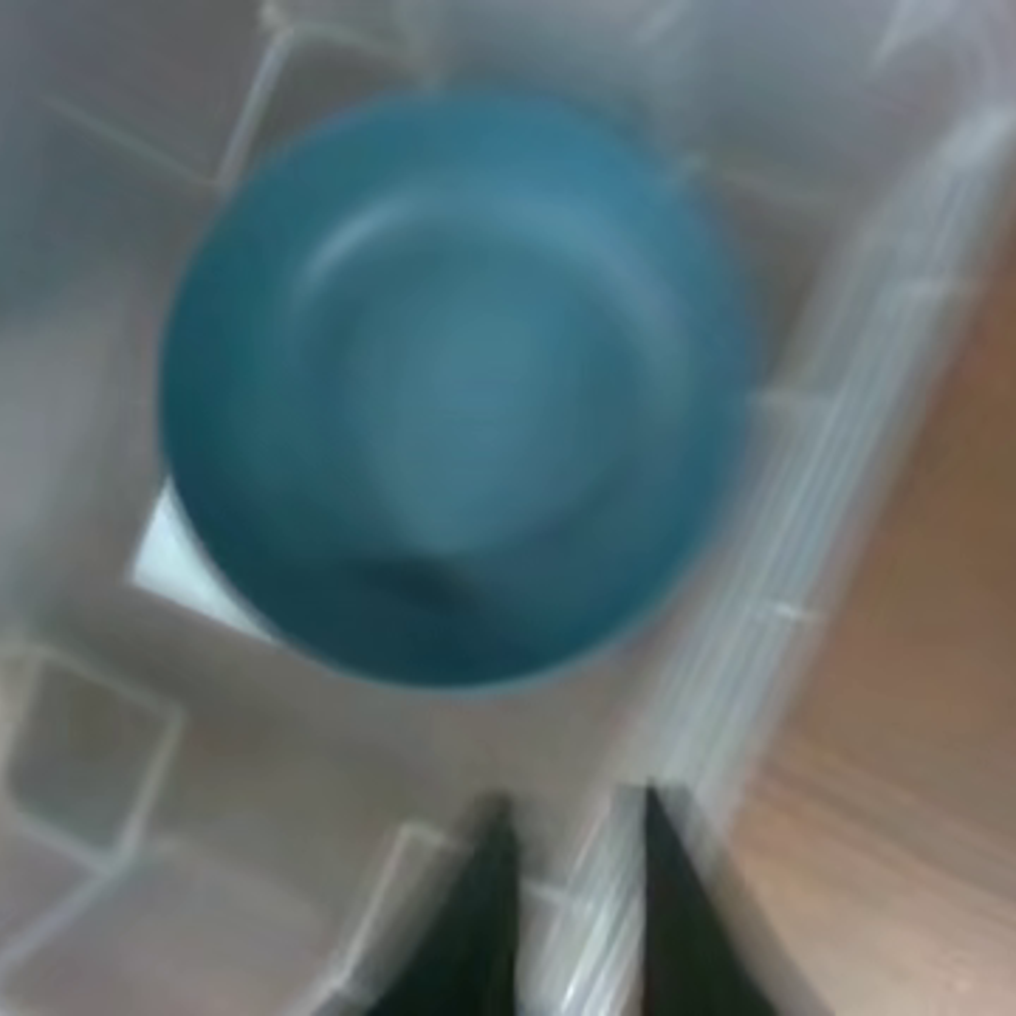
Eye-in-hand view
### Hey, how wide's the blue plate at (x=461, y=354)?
Roughly 20.0 cm

